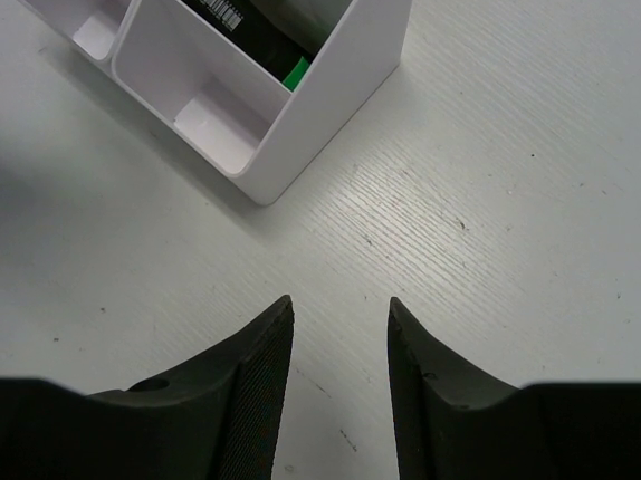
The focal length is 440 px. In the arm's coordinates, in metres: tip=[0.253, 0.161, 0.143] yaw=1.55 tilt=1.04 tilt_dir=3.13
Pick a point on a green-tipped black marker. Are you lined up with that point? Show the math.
Green-tipped black marker: pixel (221, 6)
Spot straight below the gripper: (350, 315)
Error right in the image ≈ -0.063 m
Error up in the image ≈ 0.150 m
Image right, in the arm's axes = (cos(yaw), sin(yaw)) = (cos(1.55), sin(1.55)) = (0.021, 1.000)
Image up, in the arm's axes = (-sin(yaw), cos(yaw)) = (-1.000, 0.021)
Move = error right × image right + error up × image up = -0.063 × (0.021, 1.000) + 0.150 × (-1.000, 0.021) = (-0.151, -0.060) m
New position = tip + move = (0.253, 0.161) + (-0.151, -0.060) = (0.102, 0.101) m
Distance to move = √((-0.151)² + (-0.060)²) = 0.162 m
Lined up (within 0.02 m)? 0.162 ≥ 0.02, so no
